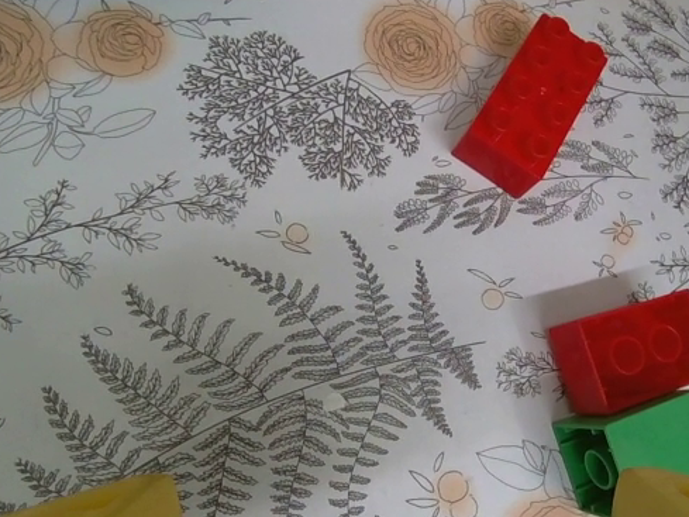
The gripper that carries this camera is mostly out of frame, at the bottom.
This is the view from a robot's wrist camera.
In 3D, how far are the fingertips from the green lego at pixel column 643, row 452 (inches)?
4.2in
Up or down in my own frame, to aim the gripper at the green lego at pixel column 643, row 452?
down
